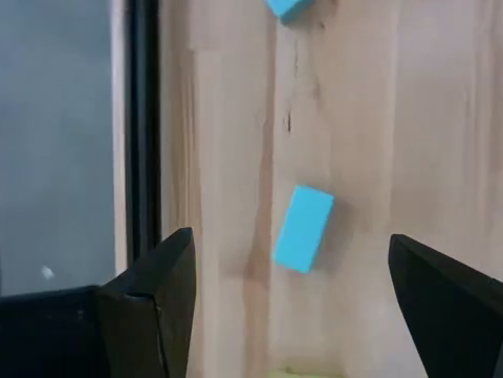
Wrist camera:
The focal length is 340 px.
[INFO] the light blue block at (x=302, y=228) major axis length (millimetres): 61
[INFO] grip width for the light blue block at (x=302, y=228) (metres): 0.030
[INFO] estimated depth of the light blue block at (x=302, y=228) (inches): 9.6
